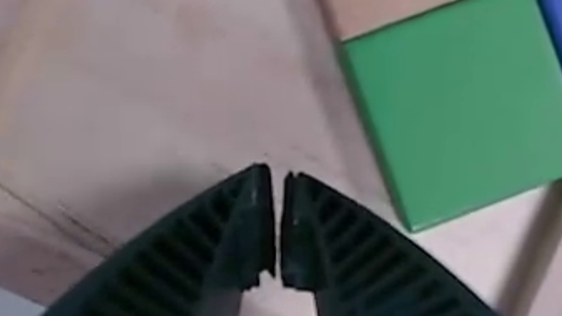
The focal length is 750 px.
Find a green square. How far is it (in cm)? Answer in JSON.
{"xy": [471, 118], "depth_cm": 12.9}
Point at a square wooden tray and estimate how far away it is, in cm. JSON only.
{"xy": [138, 49], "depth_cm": 13.7}
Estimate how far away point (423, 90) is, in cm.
13.0
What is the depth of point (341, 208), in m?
0.115
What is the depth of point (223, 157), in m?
0.136
